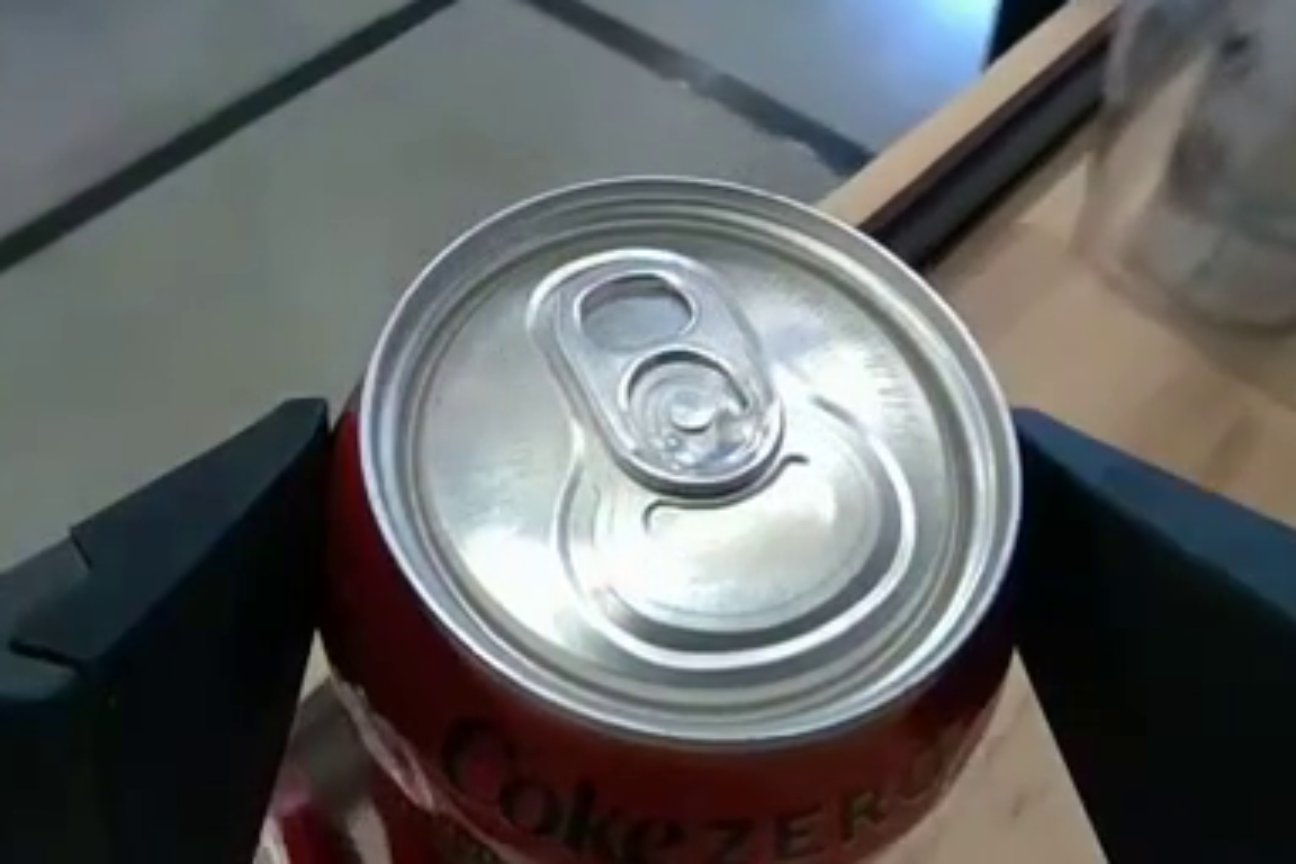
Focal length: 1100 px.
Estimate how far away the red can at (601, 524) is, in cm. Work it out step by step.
True span ≈ 5.5 cm
Opposite edges: (332, 524), (1017, 524)
Span in pixels = 1017 - 332 = 685 px
Depth = focal length * true span / span in pixels = 1100 * 5.5 / 685 = 8.8 cm
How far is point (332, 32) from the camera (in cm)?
199.2
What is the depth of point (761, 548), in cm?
8.4
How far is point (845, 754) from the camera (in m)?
0.076
